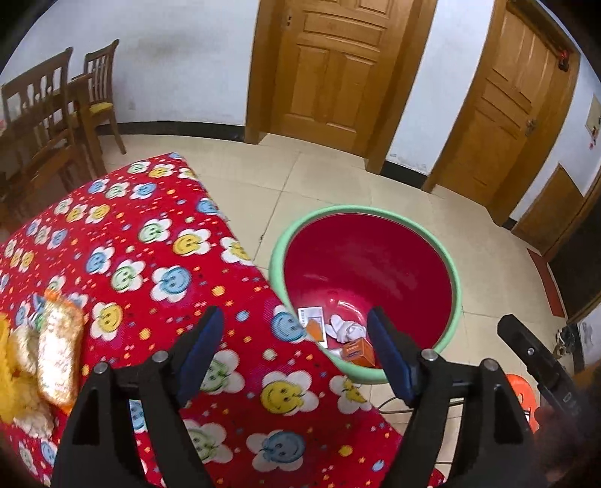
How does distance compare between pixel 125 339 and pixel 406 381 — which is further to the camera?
pixel 125 339

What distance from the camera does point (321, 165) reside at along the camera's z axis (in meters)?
1.454

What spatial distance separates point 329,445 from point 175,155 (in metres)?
0.415

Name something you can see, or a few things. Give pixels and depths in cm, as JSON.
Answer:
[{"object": "orange box", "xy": [357, 353], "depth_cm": 37.3}, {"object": "red flowered tablecloth", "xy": [150, 233], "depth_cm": 21.0}, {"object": "white card", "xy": [310, 314], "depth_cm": 44.9}, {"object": "crumpled white tissue", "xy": [346, 330], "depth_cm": 43.5}]

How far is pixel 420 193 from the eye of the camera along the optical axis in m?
1.467

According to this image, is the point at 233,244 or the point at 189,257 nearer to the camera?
the point at 189,257

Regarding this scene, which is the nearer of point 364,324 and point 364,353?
point 364,353

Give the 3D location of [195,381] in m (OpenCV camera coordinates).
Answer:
(-0.039, 0.051, 0.071)

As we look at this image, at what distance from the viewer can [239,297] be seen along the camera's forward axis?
18.2 cm

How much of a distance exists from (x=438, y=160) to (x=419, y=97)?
18.46 inches

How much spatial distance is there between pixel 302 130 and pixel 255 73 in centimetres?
59.4

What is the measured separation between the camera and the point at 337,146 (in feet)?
5.352

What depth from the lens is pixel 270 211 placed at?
3.593 feet

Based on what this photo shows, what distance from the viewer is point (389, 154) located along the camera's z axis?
138.5 centimetres

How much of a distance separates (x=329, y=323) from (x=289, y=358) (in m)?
0.318

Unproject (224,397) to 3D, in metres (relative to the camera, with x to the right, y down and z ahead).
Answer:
(-0.051, 0.103, 0.130)

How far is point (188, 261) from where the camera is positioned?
0.640 feet

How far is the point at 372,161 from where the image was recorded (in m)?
1.454
